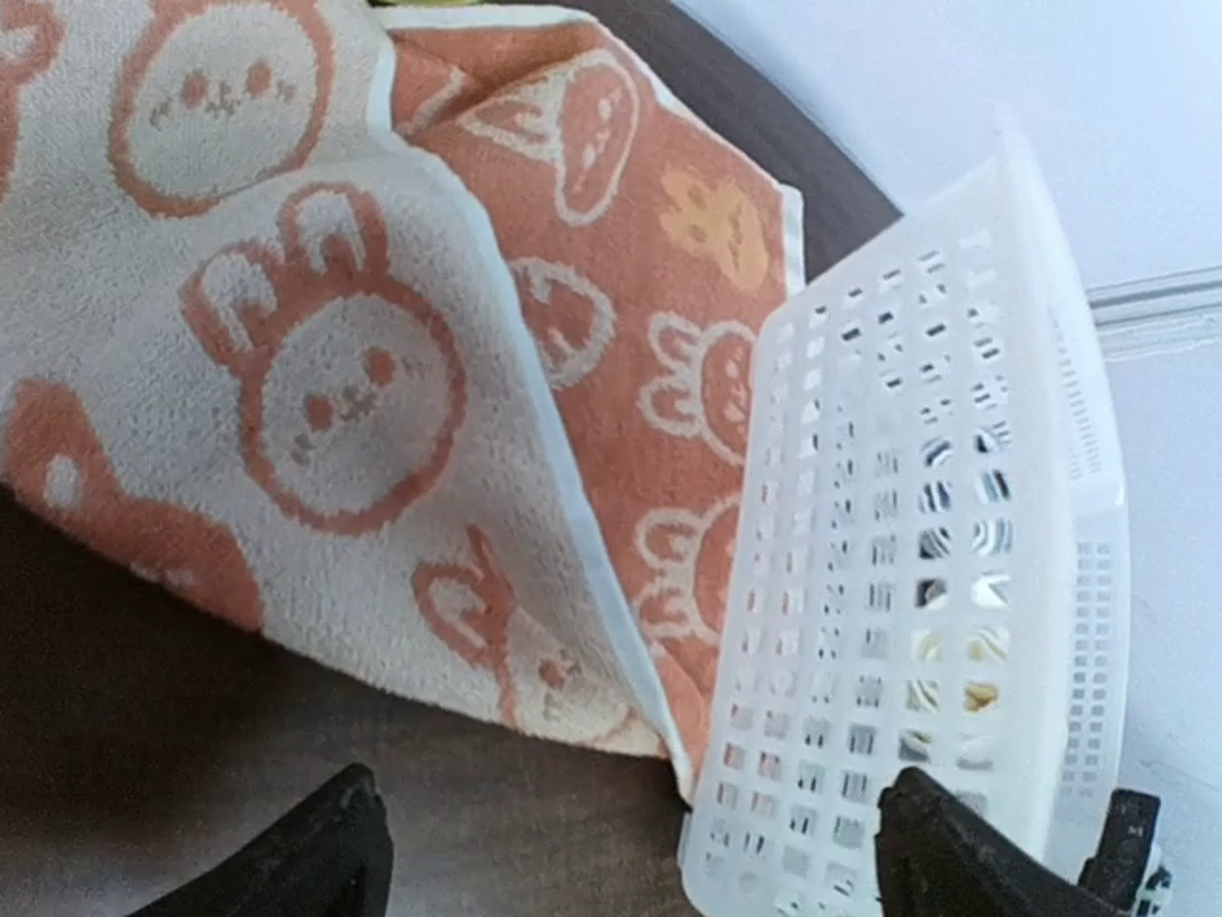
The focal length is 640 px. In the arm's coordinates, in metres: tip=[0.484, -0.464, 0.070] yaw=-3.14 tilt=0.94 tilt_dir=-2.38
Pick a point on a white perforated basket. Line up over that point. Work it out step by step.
White perforated basket: at (930, 553)
Spot straight below the gripper: (461, 744)
Offset right in the image ≈ 0.071 m
Offset up in the image ≈ 0.043 m
Image right, in the arm's axes = (cos(yaw), sin(yaw)) = (cos(-3.14), sin(-3.14)) = (-1.000, -0.002)
Image up, in the arm's axes = (-sin(yaw), cos(yaw)) = (0.002, -1.000)
Move = offset right × image right + offset up × image up = 0.071 × (-1.000, -0.002) + 0.043 × (0.002, -1.000) = (-0.071, -0.043) m
New position = tip + move = (0.484, -0.464) + (-0.071, -0.043) = (0.413, -0.507) m
Length of the move = √((-0.071)² + (-0.043)²) = 0.083 m
Lined up before the move (within 0.02 m)? 0.083 ≥ 0.02, so no
